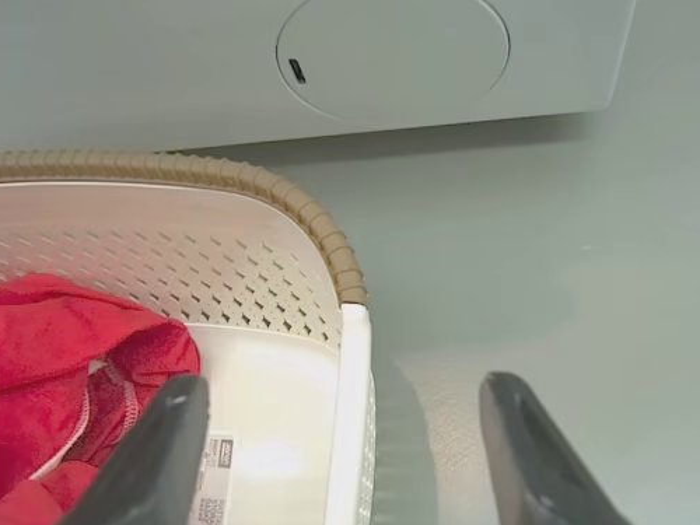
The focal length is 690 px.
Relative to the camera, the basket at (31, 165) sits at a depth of 30.0 cm.
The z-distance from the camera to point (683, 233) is 35.8 cm.
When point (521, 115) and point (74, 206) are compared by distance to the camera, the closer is point (74, 206).
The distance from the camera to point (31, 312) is 32.1 cm.
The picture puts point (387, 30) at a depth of 33.9 cm.
